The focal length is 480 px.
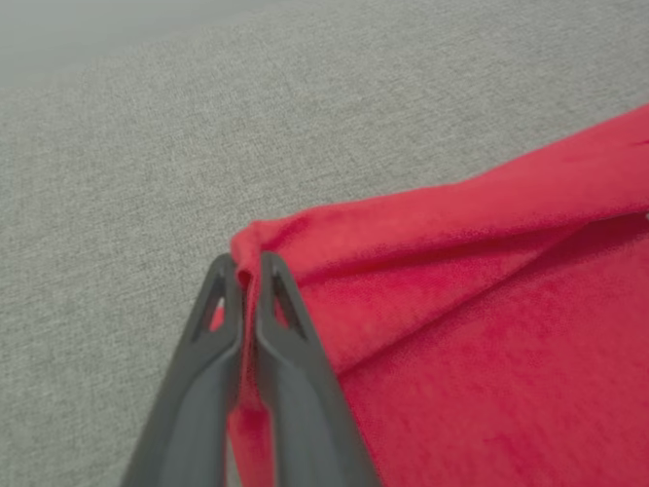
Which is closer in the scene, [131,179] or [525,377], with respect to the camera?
[525,377]

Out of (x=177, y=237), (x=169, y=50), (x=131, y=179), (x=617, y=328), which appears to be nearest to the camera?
(x=617, y=328)

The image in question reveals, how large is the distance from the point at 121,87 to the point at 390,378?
0.677 ft

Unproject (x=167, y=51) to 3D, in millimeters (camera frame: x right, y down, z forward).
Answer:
(-90, -111, 262)

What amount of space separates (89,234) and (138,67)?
12.6cm

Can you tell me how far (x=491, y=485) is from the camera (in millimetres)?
117

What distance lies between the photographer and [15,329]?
0.486ft

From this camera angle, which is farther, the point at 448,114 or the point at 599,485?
the point at 448,114

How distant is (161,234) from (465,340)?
109 mm

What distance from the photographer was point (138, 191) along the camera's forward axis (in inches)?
7.28

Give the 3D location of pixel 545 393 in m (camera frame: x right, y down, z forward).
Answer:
(0.057, 0.039, 0.131)

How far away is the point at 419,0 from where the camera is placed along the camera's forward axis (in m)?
0.27

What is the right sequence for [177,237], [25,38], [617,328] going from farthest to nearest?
[25,38] → [177,237] → [617,328]

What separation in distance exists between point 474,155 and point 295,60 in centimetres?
10.7

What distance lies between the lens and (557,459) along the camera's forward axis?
0.12 metres

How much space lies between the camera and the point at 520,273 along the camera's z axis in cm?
15.2

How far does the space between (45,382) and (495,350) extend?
134 mm

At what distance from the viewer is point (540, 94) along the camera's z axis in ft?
0.67

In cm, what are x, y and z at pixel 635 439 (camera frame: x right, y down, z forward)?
(7.6, 4.8, 12.4)

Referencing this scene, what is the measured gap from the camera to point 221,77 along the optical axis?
0.776 ft

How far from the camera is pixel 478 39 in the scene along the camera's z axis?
0.24 meters

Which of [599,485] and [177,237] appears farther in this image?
[177,237]

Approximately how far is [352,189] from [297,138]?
3.8cm
